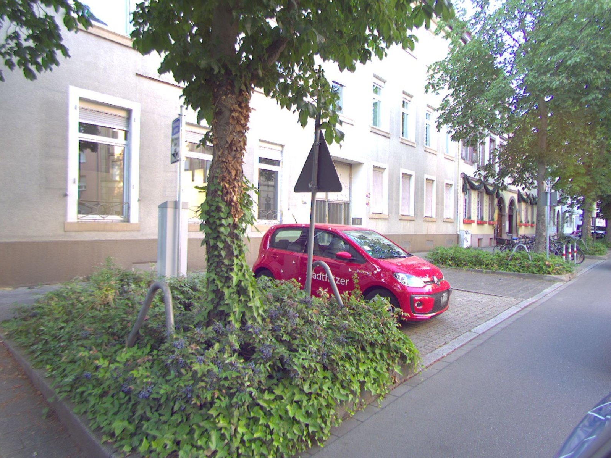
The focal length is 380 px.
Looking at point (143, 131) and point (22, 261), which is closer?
point (22, 261)

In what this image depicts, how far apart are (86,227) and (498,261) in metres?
12.0

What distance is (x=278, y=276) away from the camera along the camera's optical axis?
685cm

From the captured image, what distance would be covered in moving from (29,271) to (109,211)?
6.16ft

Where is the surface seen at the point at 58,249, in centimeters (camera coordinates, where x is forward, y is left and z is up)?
(731, 483, -39)

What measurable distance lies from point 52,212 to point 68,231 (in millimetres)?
449

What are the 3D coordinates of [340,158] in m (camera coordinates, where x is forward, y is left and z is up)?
(14.62, -1.33, 2.63)

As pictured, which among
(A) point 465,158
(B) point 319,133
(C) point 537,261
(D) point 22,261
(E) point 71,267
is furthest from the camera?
(A) point 465,158

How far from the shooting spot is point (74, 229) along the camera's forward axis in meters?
7.56

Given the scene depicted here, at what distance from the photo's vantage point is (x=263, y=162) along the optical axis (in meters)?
13.8

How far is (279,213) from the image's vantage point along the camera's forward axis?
12053 millimetres

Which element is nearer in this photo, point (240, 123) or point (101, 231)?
point (240, 123)

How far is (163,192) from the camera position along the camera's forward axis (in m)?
35.4

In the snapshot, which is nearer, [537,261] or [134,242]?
[134,242]

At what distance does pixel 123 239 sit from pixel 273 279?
3.71 metres

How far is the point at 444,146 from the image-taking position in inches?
822

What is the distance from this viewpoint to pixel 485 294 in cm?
845

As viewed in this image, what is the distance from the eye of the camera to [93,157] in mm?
15819

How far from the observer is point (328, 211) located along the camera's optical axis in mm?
14460

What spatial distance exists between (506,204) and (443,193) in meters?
12.5

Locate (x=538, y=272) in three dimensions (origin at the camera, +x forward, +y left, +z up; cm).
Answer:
(1145, -691, -123)

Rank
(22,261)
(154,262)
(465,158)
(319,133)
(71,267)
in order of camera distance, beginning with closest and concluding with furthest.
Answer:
(319,133)
(154,262)
(22,261)
(71,267)
(465,158)

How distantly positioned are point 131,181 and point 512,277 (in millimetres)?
10581
